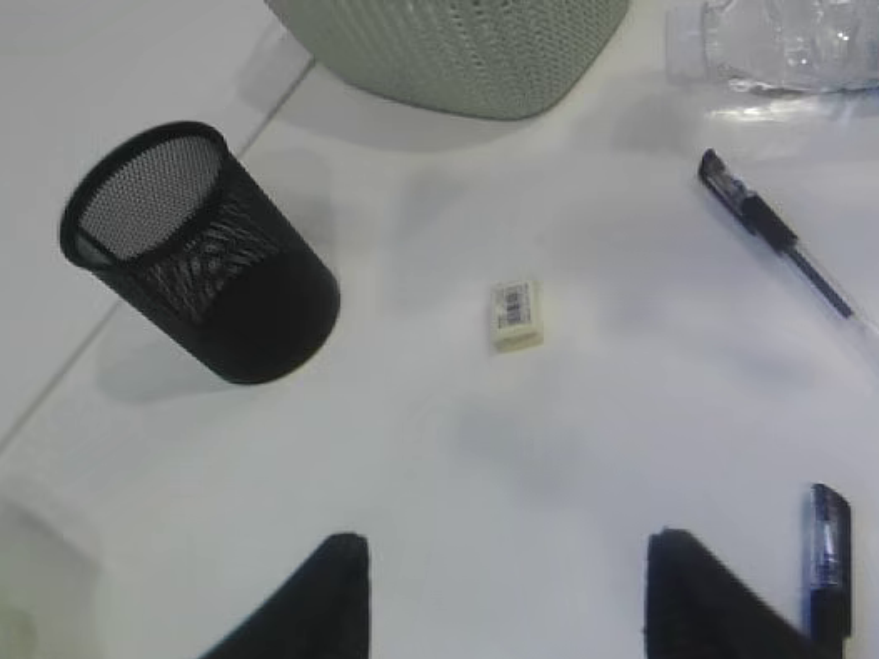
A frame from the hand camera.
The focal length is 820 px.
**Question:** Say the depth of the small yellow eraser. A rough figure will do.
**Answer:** 15 inches

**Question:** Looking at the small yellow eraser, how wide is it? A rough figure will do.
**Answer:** 1 inch

